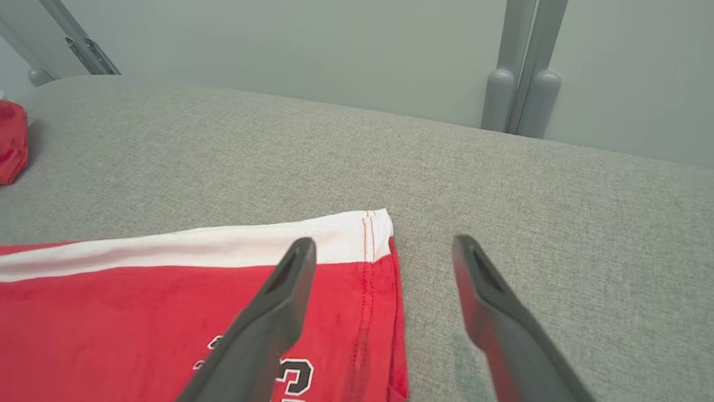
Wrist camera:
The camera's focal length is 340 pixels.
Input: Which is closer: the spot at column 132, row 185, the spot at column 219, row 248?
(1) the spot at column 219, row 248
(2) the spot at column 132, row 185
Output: 1
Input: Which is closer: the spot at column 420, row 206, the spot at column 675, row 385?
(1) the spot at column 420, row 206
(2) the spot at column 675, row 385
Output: 2
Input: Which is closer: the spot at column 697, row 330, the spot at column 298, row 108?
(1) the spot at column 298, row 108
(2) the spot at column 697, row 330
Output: 2
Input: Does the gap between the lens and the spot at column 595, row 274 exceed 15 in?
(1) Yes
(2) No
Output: 2
